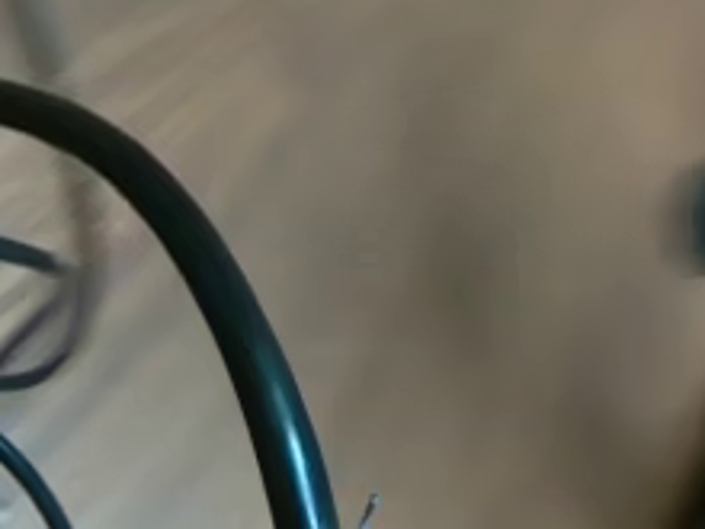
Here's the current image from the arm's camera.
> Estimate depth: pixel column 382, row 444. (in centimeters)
43.4 cm
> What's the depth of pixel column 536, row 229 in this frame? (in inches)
20.7 in
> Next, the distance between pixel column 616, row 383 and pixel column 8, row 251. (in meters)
0.327 m
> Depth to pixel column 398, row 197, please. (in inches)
18.4 in
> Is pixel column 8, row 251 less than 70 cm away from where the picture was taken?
Yep
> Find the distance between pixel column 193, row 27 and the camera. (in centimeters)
41.3 cm
